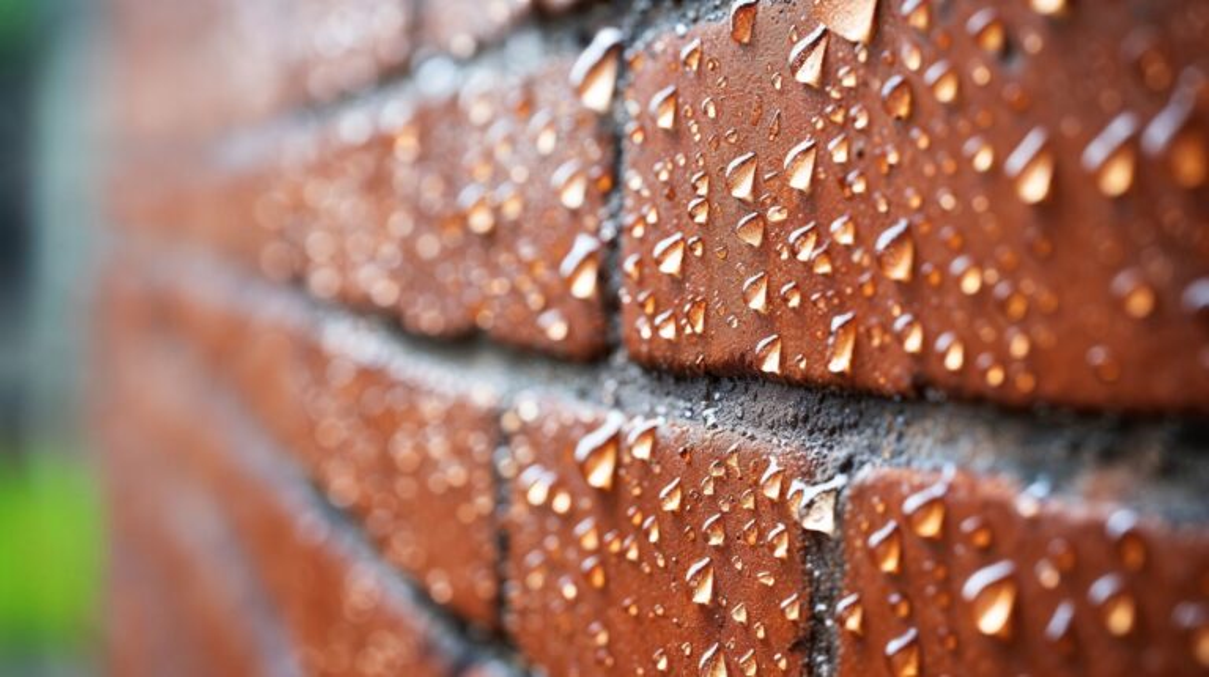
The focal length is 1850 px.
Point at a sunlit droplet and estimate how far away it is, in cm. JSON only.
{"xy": [992, 599], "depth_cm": 30.4}
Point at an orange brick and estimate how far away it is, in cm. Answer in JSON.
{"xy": [422, 210], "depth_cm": 50.4}
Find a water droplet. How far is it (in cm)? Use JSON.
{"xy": [598, 70], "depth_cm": 40.5}
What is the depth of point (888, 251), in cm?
32.1
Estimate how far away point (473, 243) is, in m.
0.468
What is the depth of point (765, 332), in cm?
35.2
